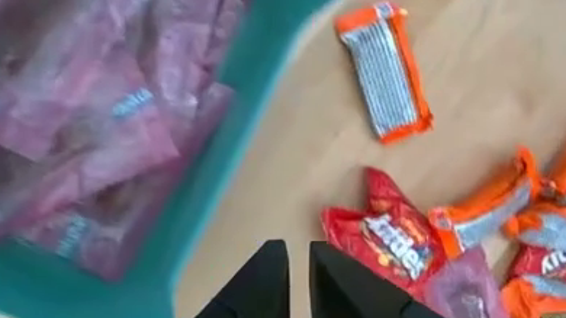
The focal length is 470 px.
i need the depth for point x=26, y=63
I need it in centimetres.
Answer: 20.0cm
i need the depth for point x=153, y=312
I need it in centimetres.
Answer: 18.4cm
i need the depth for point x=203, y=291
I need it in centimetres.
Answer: 25.1cm
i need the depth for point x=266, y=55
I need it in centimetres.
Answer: 22.6cm
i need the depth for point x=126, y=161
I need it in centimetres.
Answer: 20.6cm
